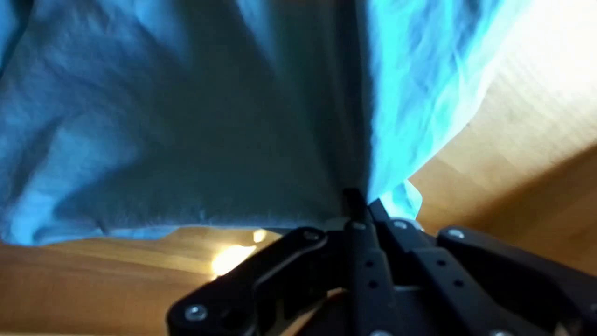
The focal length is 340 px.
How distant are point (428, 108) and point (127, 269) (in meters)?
0.40

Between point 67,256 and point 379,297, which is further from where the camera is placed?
point 67,256

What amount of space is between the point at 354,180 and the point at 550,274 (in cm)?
8.2

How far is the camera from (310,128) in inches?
6.75

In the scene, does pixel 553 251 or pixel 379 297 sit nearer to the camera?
pixel 379 297

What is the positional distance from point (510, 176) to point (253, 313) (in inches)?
18.73

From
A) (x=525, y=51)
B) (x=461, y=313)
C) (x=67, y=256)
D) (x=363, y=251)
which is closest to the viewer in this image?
(x=461, y=313)

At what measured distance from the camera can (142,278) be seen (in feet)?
1.39

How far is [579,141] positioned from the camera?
440 millimetres

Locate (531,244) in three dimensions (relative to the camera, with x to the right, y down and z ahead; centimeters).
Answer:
(37.5, 12.2, 55.6)

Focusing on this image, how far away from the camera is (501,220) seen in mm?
535

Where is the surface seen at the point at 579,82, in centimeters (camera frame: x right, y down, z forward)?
(29.7, -9.3, 36.6)

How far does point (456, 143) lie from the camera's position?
15.17 inches

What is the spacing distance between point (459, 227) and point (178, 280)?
0.41 meters

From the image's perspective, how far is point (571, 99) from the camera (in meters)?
0.38

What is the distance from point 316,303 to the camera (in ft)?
0.40

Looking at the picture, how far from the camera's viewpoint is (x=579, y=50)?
1.096 feet

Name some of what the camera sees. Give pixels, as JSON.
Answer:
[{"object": "cloth", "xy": [210, 150]}]
